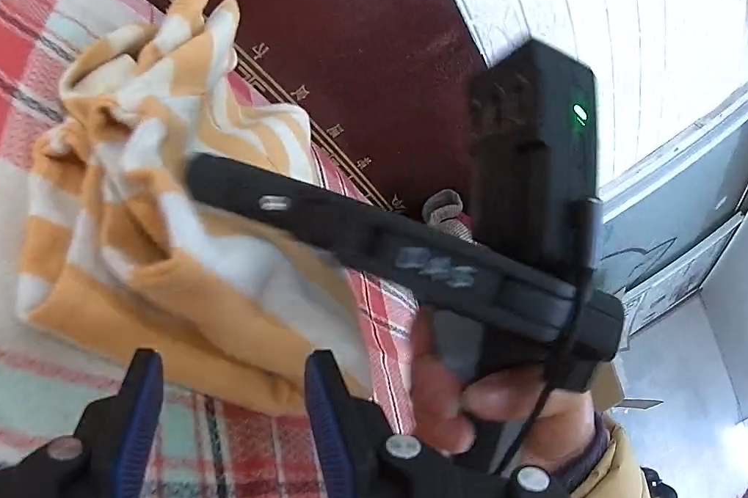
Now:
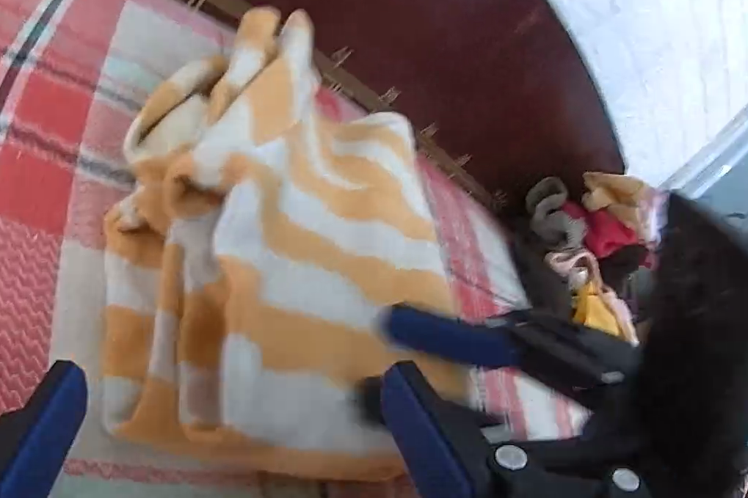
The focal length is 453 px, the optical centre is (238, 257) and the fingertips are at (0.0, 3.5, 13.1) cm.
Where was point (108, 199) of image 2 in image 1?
[38, 129]
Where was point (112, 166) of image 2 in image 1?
[45, 104]
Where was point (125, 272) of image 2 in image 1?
[47, 191]
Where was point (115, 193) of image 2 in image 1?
[45, 125]
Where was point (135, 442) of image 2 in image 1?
[41, 334]
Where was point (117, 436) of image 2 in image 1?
[26, 326]
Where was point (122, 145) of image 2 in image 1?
[56, 86]
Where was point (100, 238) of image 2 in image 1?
[27, 161]
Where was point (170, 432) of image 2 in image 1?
[70, 329]
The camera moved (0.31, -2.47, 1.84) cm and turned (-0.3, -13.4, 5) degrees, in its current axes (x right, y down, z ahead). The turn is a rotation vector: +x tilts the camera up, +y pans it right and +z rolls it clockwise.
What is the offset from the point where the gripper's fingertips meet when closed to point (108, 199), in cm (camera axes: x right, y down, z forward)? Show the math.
In image 1: (38, 129)
Lens distortion: too large to triangulate
Depth: about 16.3 cm
Right of the camera: about -4.8 cm
Down from the camera: about -2.2 cm
Offset = (right, down, depth) - fingertips = (-4.8, -2.2, 16.3) - (0.0, 3.5, 13.1) = (-4.8, -5.7, 3.2) cm
Between the fingers? no
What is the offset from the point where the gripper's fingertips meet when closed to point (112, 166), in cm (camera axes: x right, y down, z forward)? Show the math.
In image 1: (45, 104)
Lens distortion: too large to triangulate
Depth: about 17.4 cm
Right of the camera: about -5.0 cm
Down from the camera: about -3.7 cm
Offset = (right, down, depth) - fingertips = (-5.0, -3.7, 17.4) - (0.0, 3.5, 13.1) = (-5.0, -7.2, 4.3) cm
Between the fingers? no
